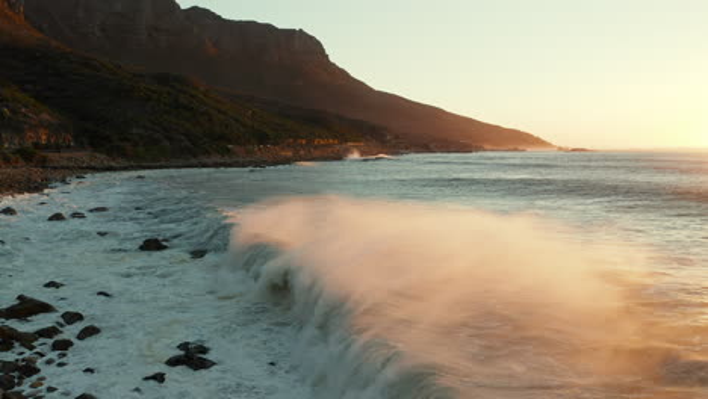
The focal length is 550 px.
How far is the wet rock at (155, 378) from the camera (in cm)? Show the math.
Edge pixels: (143, 377), (165, 381)
Real size ≈ 34.7 cm
Apparent size = √((165 − 143)² + (381 − 377)²) = 22 px
Depth = focal length × real size ÷ apparent size = 550 × 34.7 ÷ 22 = 867.5 cm
